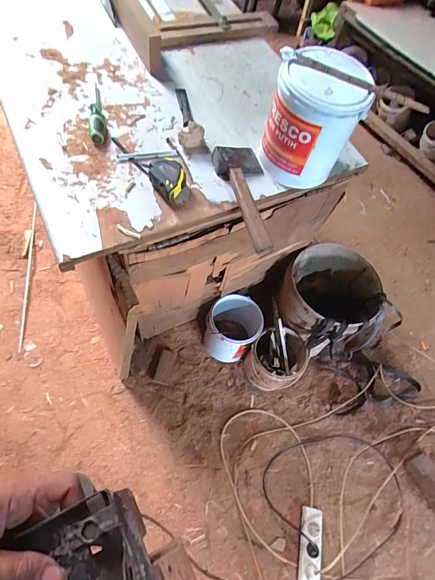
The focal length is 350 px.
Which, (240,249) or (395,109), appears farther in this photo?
(395,109)

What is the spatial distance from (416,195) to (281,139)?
132.5 cm

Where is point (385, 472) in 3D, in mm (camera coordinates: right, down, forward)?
(564, 611, 1159)

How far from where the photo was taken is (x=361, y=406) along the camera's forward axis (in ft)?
4.09

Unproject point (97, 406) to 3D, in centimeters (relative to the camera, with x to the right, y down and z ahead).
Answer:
(-41.3, 40.1, 119.5)

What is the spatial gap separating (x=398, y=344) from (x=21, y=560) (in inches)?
55.73

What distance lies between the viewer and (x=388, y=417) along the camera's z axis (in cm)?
123.4

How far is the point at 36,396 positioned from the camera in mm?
1197

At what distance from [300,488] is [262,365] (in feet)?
1.37

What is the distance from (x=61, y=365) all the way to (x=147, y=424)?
38.6 cm

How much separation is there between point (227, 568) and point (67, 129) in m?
1.23

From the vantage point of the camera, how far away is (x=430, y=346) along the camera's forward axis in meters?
1.38

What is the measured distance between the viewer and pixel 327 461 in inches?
45.80

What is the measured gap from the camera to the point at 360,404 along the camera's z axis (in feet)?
4.11

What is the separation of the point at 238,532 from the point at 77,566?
97.3 cm

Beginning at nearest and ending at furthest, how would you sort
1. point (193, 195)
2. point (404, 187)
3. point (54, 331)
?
point (193, 195), point (54, 331), point (404, 187)

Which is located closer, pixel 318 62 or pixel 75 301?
pixel 318 62

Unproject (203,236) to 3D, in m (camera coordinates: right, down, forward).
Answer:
(-0.030, -0.115, 0.742)

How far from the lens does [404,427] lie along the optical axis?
1.22 metres

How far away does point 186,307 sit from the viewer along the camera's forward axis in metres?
1.14

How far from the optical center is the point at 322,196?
82.9 cm

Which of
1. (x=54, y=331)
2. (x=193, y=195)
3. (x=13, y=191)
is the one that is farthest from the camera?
(x=13, y=191)

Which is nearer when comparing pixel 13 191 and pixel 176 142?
pixel 176 142
